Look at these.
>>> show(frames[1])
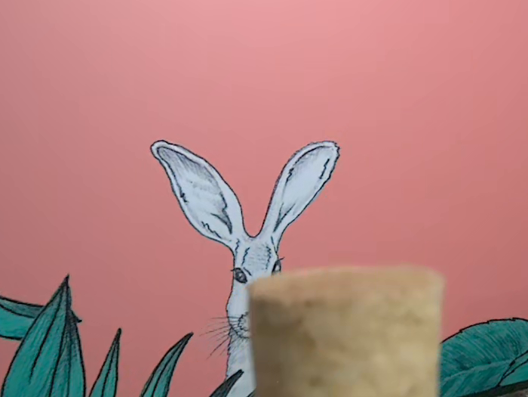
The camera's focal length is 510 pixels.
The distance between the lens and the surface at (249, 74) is 453 mm.
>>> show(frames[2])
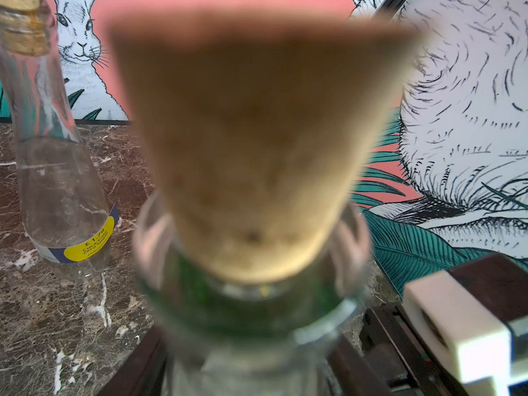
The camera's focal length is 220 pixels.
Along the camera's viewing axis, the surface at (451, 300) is 102 mm out.
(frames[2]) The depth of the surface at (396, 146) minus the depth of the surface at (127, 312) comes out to 334 mm.
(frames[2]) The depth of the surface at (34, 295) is 265 mm.
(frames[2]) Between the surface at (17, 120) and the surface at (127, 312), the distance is 280 mm.
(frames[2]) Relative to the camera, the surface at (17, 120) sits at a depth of 118 mm.
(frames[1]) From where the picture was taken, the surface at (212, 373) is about 515 mm away.
